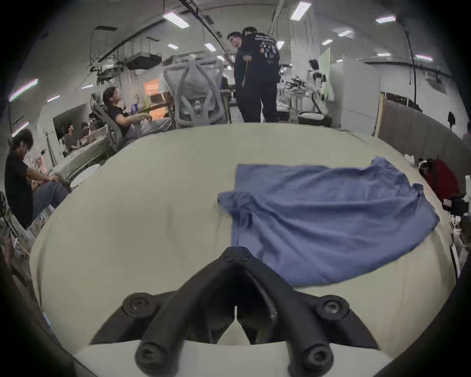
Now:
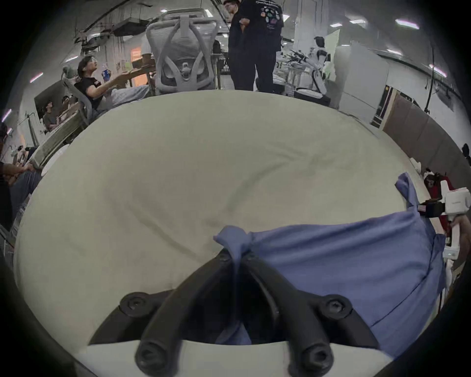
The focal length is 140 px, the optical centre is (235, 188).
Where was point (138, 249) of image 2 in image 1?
[204, 211]
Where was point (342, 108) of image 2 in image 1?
[344, 125]
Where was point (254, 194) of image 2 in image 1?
[269, 183]
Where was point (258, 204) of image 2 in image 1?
[272, 187]
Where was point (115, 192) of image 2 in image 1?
[178, 187]
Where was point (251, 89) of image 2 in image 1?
[259, 120]
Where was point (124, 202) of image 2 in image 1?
[188, 191]
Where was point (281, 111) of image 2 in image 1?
[284, 136]
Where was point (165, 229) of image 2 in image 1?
[221, 200]
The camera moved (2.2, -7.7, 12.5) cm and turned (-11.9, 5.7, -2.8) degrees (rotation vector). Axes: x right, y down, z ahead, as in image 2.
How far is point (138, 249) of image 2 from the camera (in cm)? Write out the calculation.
In image 1: (204, 211)
Lens distortion: too large to triangulate
Depth ≈ 11.5 cm
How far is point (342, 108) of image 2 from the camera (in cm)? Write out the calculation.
In image 1: (344, 125)
Lens distortion: too large to triangulate
Depth ≈ 197.3 cm
